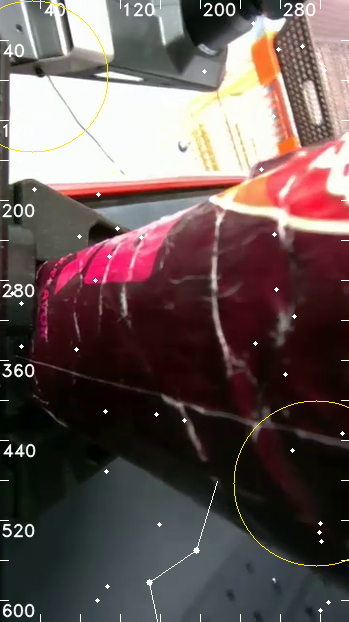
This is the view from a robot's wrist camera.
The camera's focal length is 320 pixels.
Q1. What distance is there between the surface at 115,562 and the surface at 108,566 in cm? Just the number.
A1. 0.5

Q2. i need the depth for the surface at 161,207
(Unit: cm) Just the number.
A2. 24.0

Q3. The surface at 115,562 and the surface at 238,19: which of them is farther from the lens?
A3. surface at 238,19

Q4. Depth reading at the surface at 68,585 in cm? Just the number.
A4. 19.4

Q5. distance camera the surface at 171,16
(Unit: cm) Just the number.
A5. 40.0

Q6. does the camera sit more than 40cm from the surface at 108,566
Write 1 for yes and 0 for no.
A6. 0

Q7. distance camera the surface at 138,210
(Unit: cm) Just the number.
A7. 22.7

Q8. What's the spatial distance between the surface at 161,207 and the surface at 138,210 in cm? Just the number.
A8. 2.1

